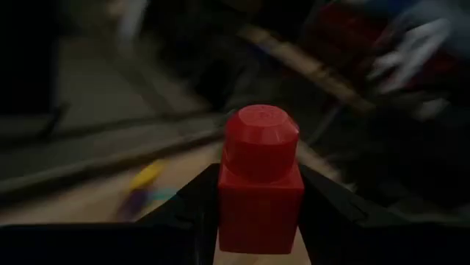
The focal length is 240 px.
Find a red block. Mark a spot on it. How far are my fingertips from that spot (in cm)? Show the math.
Where the fingertips would meet: pixel (258, 176), depth ≈ 11.0 cm
Red block: pixel (260, 179), depth ≈ 8.2 cm
Ahead = object depth − fingertip depth = 8.2 − 11.0 = -2.8 cm
Right of the fingertips ≈ -0.2 cm
Down from the fingertips ≈ -0.3 cm
Total distance = √(ahead² + right² + down²) = √((-2.8)² + (-0.2)² + (-0.3)²) = 2.8 cm
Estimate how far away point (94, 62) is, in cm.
233.5
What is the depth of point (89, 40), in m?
2.634
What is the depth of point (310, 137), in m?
2.881
